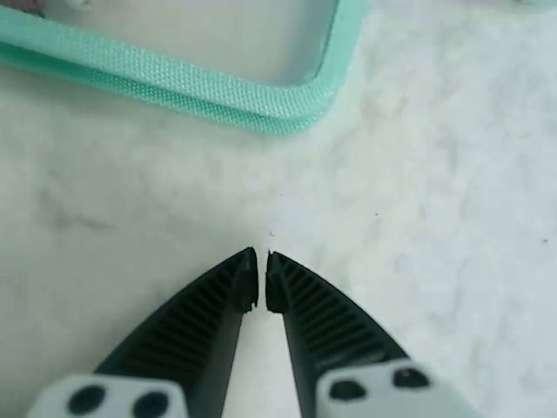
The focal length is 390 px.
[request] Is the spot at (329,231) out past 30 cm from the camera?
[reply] no
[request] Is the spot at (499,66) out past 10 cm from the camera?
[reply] yes
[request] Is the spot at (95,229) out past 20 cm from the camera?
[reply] no
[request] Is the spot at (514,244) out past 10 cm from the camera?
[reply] yes
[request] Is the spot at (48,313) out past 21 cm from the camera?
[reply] no
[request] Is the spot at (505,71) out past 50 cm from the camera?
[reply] no
